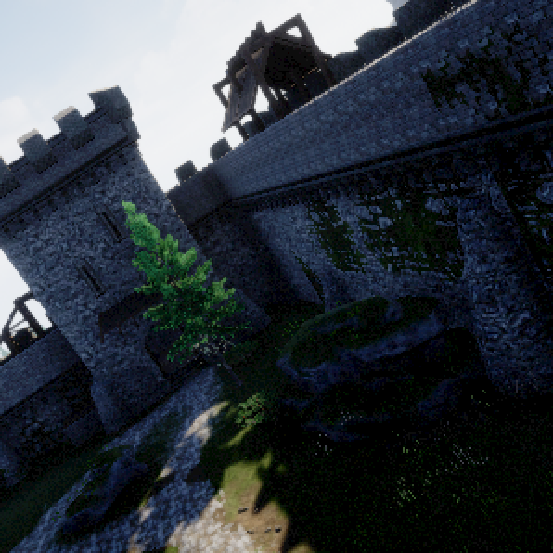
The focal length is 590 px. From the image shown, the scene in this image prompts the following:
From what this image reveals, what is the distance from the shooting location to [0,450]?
3626 cm

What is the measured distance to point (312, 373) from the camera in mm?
22030

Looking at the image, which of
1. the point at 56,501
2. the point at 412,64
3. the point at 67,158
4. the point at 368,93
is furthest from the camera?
the point at 67,158

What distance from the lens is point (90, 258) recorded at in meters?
34.8

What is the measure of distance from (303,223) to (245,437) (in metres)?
11.9

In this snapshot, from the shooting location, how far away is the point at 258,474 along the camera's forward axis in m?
21.7

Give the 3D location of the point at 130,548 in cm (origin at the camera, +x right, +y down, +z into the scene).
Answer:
(-557, 1030, 2117)

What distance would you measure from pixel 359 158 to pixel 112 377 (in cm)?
2210

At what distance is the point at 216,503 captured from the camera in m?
21.1

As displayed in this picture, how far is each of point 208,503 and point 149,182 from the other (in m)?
20.8

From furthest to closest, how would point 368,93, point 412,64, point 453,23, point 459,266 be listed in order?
point 459,266
point 368,93
point 412,64
point 453,23

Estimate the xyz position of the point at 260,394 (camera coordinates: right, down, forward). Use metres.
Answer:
(-0.80, 5.00, 24.62)

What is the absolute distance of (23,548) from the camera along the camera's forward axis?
25.5 meters

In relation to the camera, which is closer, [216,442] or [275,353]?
[216,442]

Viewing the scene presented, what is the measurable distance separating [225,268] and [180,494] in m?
19.8

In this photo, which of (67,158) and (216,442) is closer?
(216,442)

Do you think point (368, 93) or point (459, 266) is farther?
point (459, 266)

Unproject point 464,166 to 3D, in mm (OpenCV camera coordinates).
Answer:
(4944, -2906, 17187)

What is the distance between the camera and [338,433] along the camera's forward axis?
2035cm

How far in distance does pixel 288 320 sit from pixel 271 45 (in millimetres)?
15852

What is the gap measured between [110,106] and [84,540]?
2336cm

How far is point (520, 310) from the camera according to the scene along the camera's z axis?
17.4 meters

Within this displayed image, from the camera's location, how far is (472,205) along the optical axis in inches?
691
